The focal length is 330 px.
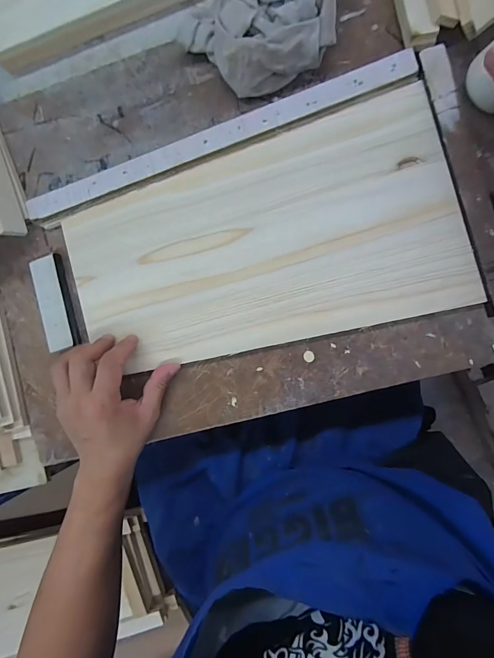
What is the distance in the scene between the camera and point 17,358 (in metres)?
0.405

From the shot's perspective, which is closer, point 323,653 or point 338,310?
point 323,653

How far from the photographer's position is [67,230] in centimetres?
38.9

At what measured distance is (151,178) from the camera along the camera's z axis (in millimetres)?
379

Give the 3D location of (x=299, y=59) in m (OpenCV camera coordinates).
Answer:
(0.055, -0.281, 0.342)

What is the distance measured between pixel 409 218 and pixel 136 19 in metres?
0.411

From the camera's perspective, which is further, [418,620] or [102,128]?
[102,128]

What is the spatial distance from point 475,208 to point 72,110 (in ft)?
1.552

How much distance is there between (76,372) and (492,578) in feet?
1.578

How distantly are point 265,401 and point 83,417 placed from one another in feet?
0.613

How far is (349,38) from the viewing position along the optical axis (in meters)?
0.364

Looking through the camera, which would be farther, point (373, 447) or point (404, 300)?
point (373, 447)

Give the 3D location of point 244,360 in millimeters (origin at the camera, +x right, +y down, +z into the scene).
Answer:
(-3, 36, 373)

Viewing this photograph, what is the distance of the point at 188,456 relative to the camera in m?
0.484

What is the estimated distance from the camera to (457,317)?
1.142 feet

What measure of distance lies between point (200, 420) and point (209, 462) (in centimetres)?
11.9

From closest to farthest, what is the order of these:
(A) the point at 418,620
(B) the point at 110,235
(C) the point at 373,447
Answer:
(A) the point at 418,620
(B) the point at 110,235
(C) the point at 373,447

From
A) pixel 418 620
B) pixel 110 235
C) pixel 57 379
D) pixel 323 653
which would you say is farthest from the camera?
pixel 110 235

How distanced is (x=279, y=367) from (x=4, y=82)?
1.689 ft

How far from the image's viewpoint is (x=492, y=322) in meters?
0.341

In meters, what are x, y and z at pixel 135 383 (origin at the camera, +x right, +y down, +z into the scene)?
(-0.133, 0.065, 0.393)

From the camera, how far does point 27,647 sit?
30.5 centimetres

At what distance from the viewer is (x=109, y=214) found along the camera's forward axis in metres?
0.382
